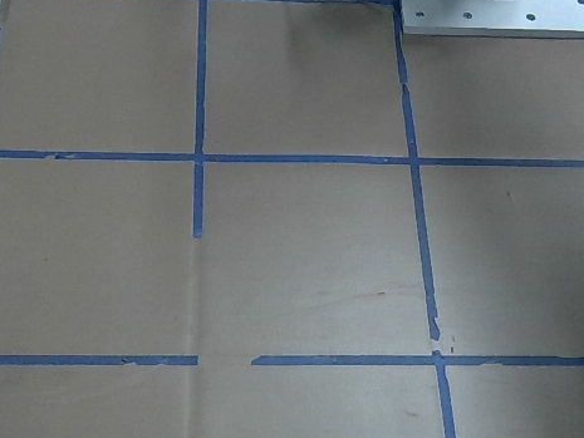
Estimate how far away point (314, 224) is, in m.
0.935
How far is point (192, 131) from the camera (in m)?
0.989
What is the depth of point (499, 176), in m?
0.975
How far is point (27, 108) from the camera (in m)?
0.993
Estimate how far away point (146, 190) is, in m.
0.949
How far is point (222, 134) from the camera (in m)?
0.987
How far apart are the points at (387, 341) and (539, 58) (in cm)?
43.2
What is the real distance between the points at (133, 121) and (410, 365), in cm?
41.0
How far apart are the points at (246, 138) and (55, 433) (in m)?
0.383
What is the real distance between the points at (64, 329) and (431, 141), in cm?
45.5
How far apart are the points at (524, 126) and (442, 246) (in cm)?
19.7
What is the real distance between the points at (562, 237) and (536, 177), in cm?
7.8
